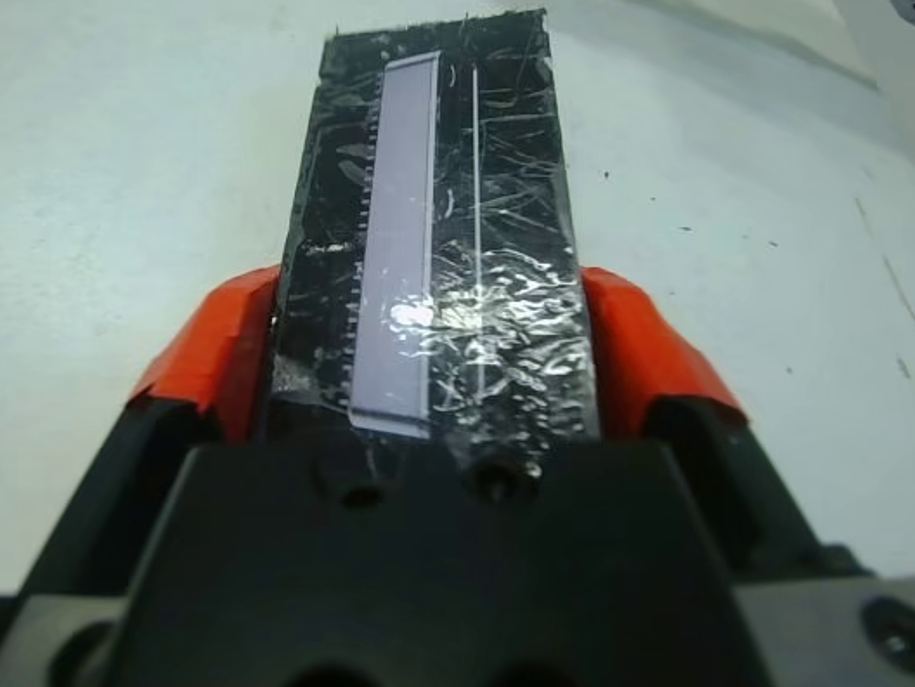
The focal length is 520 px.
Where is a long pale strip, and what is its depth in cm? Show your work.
Position in the image: (395, 222)
Opposite edges: (366, 243), (432, 245)
Apparent span = √((432 - 366)² + (245 - 243)²) = 66 px
Real span ≈ 1.4 cm
Distance from the camera = focal length × real span / apparent span = 520 × 1.4 / 66 = 11.0 cm
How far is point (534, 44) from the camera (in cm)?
13.3
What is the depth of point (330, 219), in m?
0.116
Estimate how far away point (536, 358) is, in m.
0.096
